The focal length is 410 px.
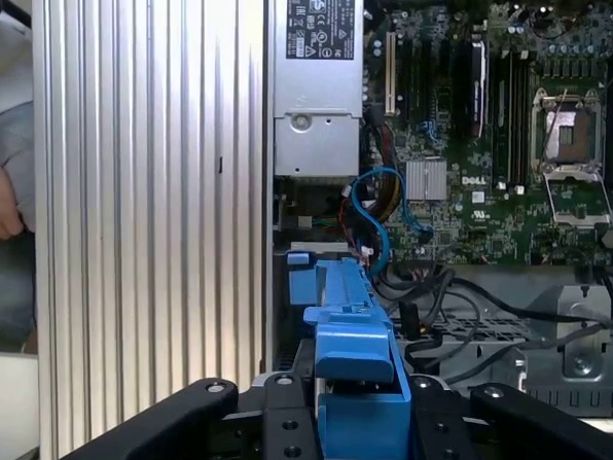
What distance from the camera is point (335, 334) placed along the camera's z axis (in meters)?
0.108

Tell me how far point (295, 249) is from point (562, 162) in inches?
12.64

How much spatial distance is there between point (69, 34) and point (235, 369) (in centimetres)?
43.7

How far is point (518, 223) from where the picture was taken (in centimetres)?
44.2

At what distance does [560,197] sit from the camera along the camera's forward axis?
43.9 centimetres

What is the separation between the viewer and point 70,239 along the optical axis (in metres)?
0.483

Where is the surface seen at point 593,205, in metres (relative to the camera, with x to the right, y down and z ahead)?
(0.316, -0.027, 0.438)

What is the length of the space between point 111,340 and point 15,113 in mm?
382

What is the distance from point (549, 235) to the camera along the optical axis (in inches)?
17.32

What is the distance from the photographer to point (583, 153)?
0.432 m

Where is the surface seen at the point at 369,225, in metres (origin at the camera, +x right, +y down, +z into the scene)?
(0.058, -0.004, 0.376)

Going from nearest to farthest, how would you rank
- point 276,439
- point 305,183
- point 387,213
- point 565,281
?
point 276,439 < point 305,183 < point 387,213 < point 565,281

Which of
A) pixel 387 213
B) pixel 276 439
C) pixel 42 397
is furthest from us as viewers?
pixel 42 397

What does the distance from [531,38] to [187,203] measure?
419 millimetres

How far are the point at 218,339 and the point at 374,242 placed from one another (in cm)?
22.8

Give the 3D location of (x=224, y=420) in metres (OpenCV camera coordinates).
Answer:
(-0.020, 0.047, 0.100)

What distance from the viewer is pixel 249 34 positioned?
46.8cm

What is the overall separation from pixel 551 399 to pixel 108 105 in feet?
1.824

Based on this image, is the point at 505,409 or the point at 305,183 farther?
the point at 305,183

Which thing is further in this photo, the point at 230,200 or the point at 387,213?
the point at 230,200

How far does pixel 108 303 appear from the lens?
0.483 m

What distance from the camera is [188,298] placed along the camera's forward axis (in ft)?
1.587

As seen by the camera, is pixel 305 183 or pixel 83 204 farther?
pixel 83 204
